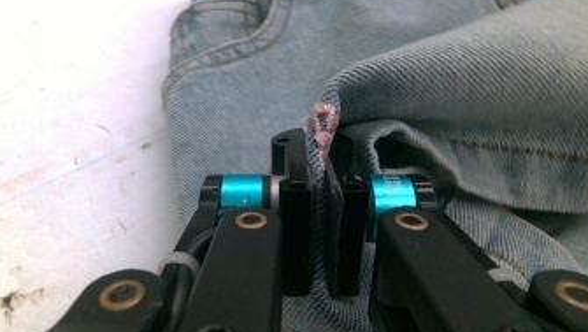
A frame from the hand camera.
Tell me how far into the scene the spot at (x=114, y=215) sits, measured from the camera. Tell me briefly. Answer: Along the camera's viewing axis, the spot at (x=114, y=215) is 5.7 inches out.
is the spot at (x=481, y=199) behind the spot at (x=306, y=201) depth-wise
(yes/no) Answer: yes
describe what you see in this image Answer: A black gripper with bright blue cylindrical parts is pinching a fold of faded blue denim that lies on a scuffed white surface.
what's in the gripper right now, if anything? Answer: A fold of blue denim
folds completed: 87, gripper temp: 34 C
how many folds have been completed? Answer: 87 folds have been completed.
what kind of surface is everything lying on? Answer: It's a white surface with some dark marks and scuffs.
